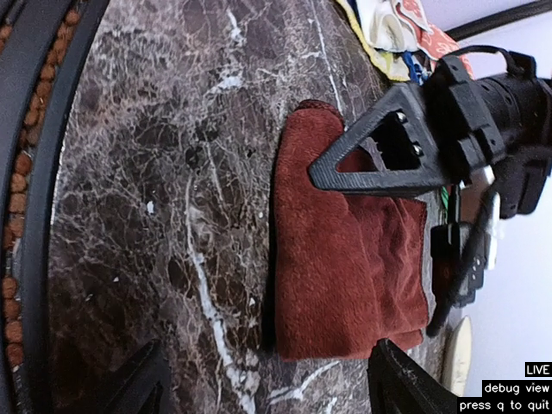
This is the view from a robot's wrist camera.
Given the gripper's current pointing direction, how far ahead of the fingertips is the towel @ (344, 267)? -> around 4.9 centimeters
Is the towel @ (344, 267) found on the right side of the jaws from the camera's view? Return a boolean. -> true
